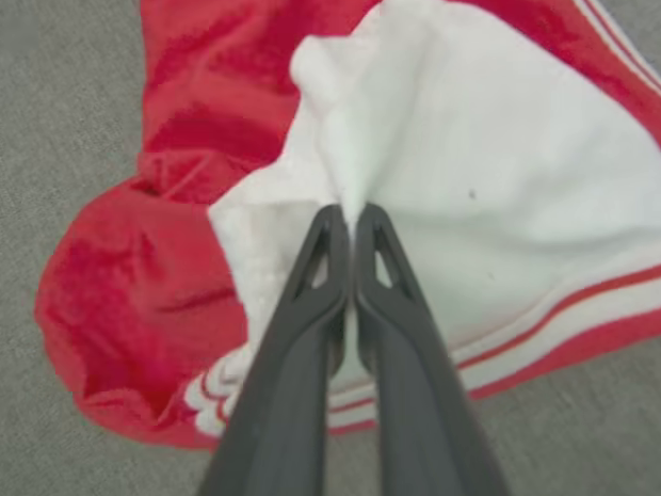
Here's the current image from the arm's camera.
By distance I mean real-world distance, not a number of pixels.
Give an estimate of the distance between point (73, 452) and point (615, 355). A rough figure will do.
About 7 inches.
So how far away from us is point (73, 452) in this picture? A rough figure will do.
It's about 7 inches away.
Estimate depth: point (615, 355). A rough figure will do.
It's about 7 inches away.
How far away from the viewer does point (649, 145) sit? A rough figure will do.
Estimated at 6 inches.
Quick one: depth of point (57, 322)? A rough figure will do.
Estimated at 7 inches.
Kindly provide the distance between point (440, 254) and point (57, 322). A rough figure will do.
~5 inches
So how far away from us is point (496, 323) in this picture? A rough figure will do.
I'd estimate 6 inches.
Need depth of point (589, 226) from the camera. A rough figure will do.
Approximately 6 inches.
